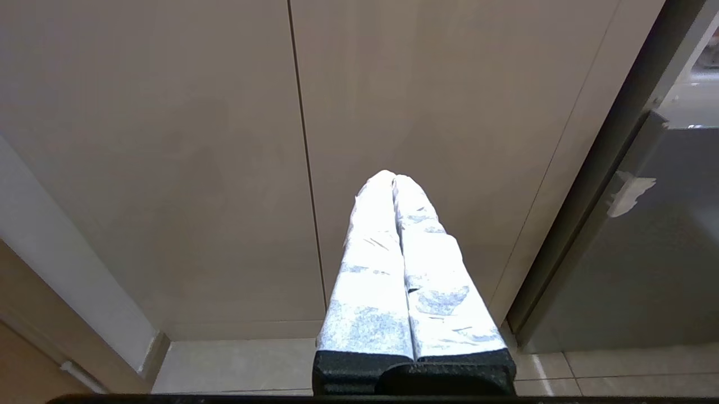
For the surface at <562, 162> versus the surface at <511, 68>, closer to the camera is the surface at <511, 68>.
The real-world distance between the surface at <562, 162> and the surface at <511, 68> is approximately 0.248 meters.
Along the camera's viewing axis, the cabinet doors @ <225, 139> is 0.644 meters out.
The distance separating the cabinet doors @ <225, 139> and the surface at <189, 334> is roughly 0.768 meters.
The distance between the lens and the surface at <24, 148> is 0.628 meters.
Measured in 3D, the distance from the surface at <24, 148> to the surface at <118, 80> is 0.235 meters.
